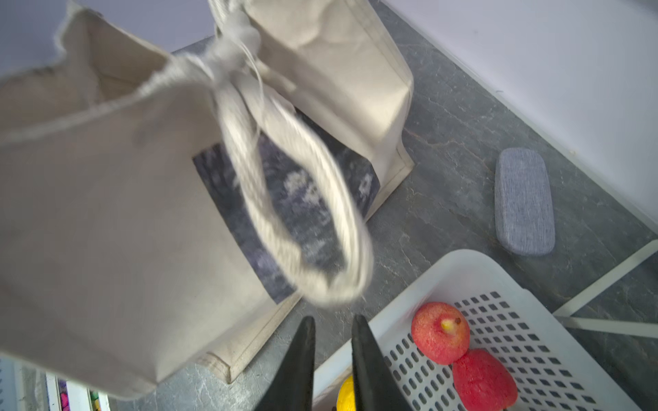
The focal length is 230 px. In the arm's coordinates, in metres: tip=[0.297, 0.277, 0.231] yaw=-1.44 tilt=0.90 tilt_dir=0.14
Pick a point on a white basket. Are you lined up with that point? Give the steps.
White basket: pixel (560, 378)
Going straight down, the gripper lands at: (331, 318)
Error right in the image ≈ 0.201 m
Error up in the image ≈ -0.045 m
Image right, in the arm's axes = (cos(yaw), sin(yaw)) = (cos(-1.44), sin(-1.44)) = (0.130, -0.991)
Image up, in the arm's axes = (-sin(yaw), cos(yaw)) = (0.991, 0.130)
Move = error right * image right + error up * image up = 0.201 * (0.130, -0.991) + (-0.045) * (0.991, 0.130) = (-0.018, -0.205) m
Goal = tip + move = (0.297, 0.277) + (-0.018, -0.205) = (0.279, 0.072) m
Length of the move = sqrt((-0.018)^2 + (-0.205)^2) = 0.206 m
Lined up (within 0.02 m)? 0.206 >= 0.02, so no
